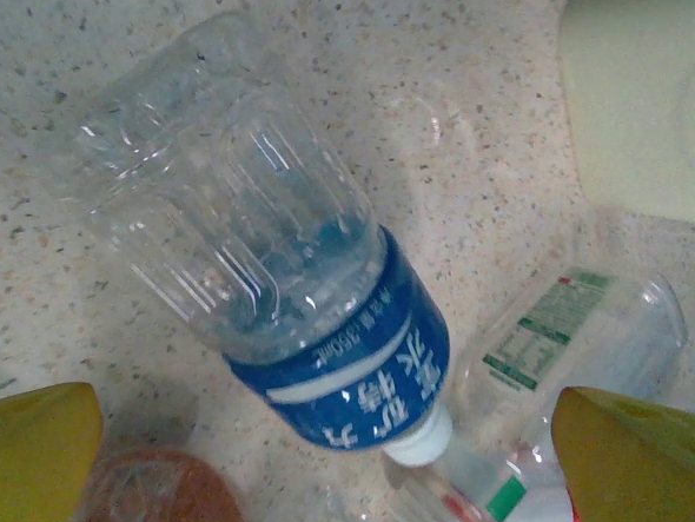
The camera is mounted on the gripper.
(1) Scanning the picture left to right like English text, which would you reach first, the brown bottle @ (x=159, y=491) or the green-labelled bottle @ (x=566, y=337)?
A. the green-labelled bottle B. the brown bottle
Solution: B
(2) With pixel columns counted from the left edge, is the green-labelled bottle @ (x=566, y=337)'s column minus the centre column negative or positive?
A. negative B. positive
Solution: B
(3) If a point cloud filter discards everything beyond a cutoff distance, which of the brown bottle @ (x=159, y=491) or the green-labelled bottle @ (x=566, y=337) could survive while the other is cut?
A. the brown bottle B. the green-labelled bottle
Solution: A
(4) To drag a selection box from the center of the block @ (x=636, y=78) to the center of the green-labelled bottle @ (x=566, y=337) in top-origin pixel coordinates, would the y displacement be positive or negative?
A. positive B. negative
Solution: A
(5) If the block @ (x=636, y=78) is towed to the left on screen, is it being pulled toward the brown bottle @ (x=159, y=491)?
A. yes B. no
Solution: A
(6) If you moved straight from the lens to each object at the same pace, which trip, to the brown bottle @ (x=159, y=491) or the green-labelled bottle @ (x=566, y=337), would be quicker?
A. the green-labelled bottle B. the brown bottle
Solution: B
